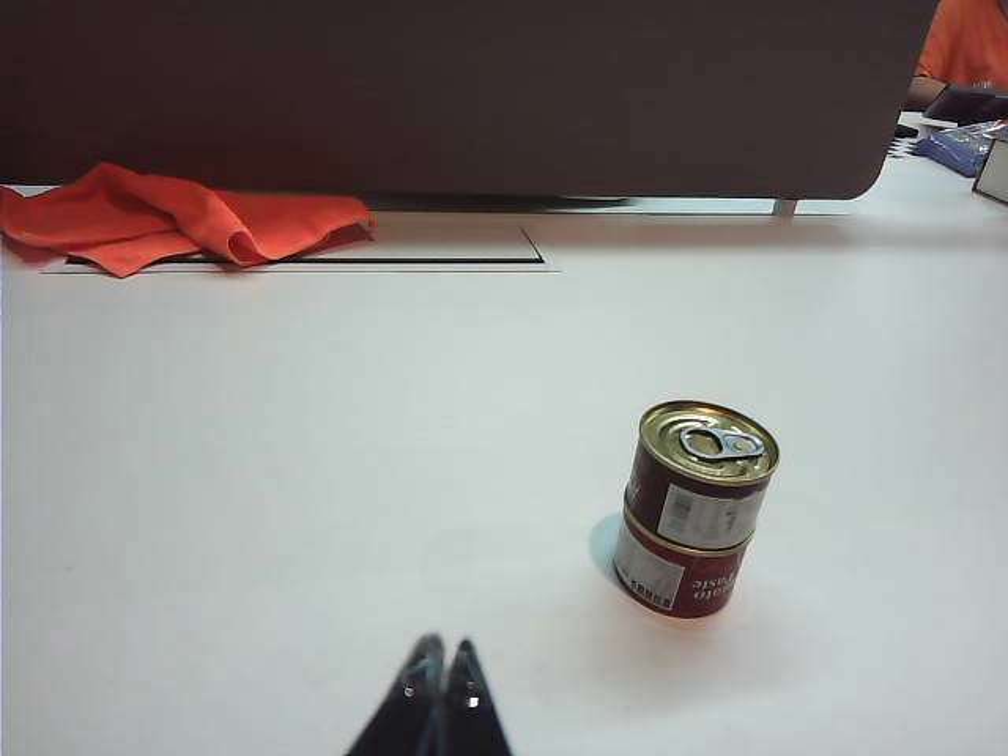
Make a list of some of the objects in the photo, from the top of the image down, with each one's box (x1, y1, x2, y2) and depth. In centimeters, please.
- black monitor: [0, 0, 936, 198], 70.3 cm
- black tablet: [923, 85, 1008, 124], 129.8 cm
- blue plastic bag: [915, 121, 1008, 178], 109.6 cm
- red cloth: [0, 164, 373, 277], 59.4 cm
- tomato paste can: [624, 400, 780, 550], 26.3 cm
- tomato paste can: [614, 509, 750, 617], 28.8 cm

